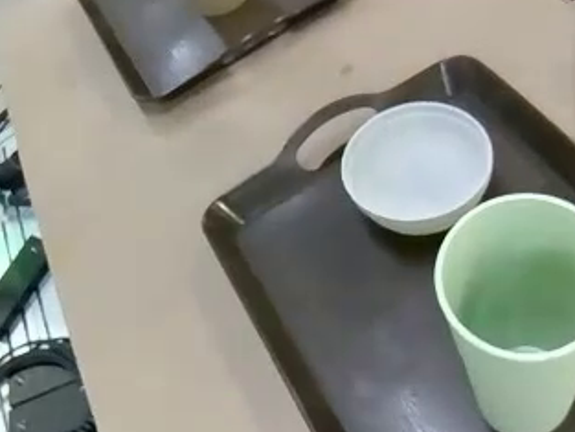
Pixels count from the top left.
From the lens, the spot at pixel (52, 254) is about 646 mm away.
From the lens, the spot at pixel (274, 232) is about 566 mm away.
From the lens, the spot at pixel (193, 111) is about 701 mm away.
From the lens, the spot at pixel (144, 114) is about 725 mm away.
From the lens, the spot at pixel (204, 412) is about 492 mm away.
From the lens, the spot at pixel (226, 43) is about 744 mm away.
